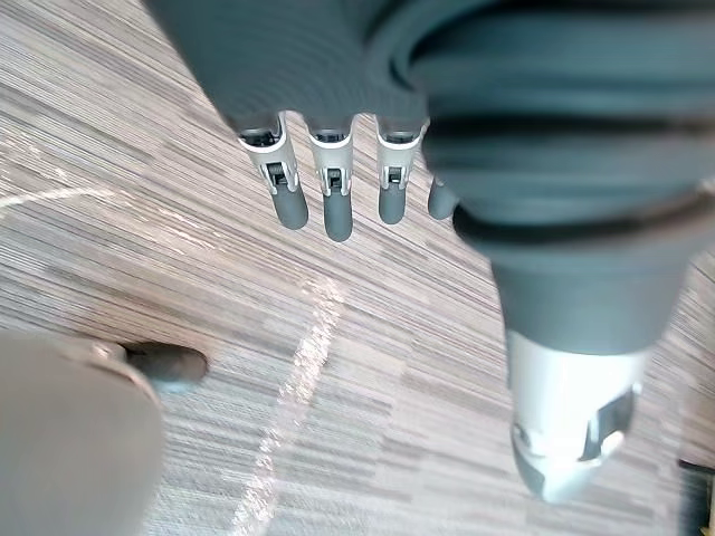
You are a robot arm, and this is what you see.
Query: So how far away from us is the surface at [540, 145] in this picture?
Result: 45 millimetres
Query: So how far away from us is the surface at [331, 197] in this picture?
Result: 164 millimetres
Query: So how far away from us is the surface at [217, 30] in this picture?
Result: 60 millimetres
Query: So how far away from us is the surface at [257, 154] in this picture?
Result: 128 millimetres
